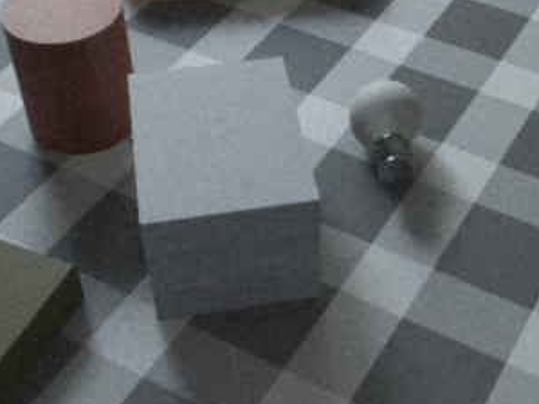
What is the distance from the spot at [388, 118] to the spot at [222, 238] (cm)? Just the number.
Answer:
8.0
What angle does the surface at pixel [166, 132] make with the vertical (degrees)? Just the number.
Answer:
90
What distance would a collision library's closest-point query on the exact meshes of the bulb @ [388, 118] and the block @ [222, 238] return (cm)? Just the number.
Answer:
2.2
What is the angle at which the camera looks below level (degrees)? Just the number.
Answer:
46
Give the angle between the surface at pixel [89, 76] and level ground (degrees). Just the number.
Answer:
90
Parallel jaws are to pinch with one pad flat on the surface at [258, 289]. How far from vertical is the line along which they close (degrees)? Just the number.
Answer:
90
